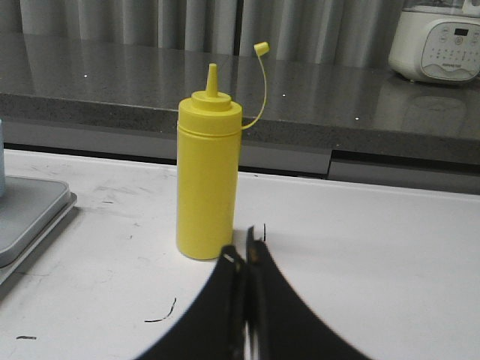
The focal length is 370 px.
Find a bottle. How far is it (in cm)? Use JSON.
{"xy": [208, 138], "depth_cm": 33.5}
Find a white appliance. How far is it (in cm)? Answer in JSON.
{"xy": [436, 46], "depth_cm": 81.9}
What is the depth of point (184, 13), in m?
1.11
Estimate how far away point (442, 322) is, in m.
0.35
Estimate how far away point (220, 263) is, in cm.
9.8
